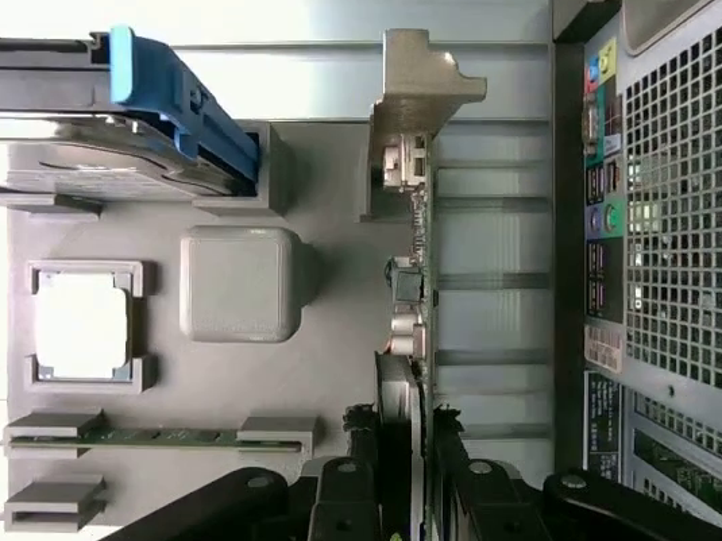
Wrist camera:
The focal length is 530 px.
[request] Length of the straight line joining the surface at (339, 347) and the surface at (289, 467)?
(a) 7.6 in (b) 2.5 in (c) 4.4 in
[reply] b
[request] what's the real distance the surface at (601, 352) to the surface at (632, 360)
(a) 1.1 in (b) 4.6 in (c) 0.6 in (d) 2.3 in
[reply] a
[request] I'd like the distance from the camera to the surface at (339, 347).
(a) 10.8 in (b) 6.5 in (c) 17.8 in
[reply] a
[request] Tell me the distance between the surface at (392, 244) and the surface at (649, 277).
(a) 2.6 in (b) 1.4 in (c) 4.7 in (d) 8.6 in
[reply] c
